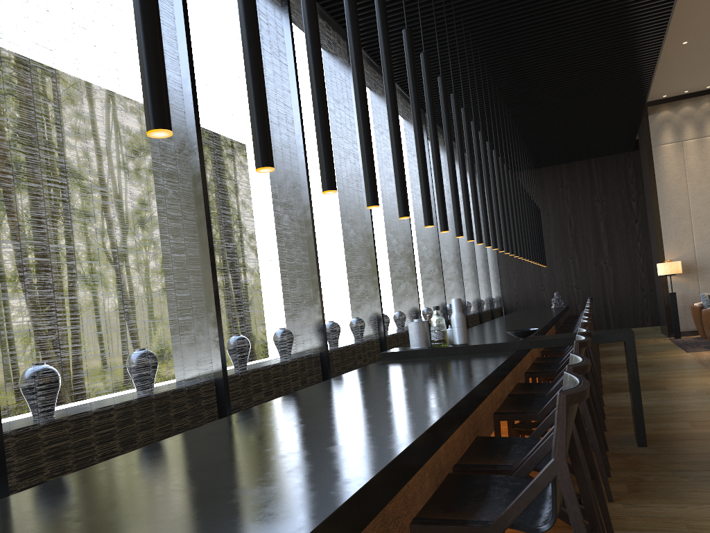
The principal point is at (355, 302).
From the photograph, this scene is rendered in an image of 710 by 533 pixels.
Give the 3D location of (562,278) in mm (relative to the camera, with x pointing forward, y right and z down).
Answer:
(14317, 4844, -565)

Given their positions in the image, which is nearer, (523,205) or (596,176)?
(523,205)

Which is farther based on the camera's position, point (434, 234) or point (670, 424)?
point (434, 234)

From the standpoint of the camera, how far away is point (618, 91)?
9.24 m

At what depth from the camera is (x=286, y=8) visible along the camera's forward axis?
505 centimetres

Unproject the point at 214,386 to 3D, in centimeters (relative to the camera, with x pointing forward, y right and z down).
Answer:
(364, -83, 49)

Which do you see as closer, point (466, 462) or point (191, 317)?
point (466, 462)

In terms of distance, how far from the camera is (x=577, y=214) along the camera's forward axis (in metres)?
14.2

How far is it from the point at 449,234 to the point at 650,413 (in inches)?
225

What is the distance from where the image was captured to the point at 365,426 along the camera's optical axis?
7.00 ft

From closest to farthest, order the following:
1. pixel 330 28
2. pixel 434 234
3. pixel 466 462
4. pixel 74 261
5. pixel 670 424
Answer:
pixel 466 462 < pixel 74 261 < pixel 670 424 < pixel 330 28 < pixel 434 234

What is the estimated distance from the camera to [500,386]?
5.56 m

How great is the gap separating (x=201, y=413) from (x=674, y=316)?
9485mm

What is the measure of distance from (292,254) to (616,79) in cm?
618

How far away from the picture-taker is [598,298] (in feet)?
46.1

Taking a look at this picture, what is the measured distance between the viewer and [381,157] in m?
7.18

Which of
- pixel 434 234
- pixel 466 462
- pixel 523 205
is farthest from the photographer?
pixel 523 205

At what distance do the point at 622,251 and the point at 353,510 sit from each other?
14.0m

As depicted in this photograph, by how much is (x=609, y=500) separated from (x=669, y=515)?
0.31 m

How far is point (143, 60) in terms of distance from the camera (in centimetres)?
145

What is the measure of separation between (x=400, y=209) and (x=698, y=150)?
372 inches

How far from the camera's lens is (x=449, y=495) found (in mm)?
2002

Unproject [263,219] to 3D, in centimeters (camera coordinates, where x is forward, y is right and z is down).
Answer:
(441, -65, -60)
